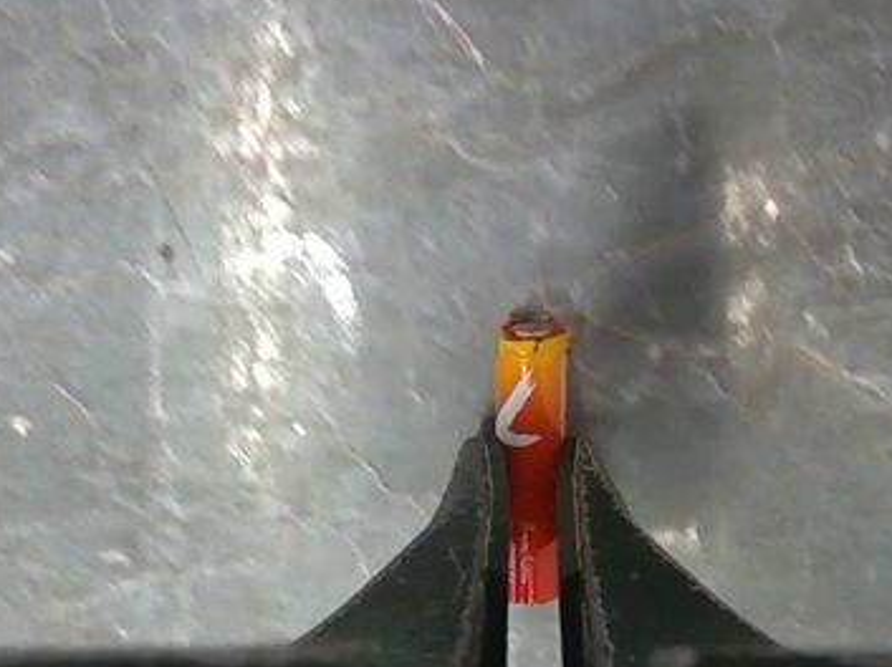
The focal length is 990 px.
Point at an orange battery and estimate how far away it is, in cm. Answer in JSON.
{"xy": [534, 349], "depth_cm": 13.8}
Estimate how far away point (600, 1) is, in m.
0.132
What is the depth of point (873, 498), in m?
0.153
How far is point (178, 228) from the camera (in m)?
0.145
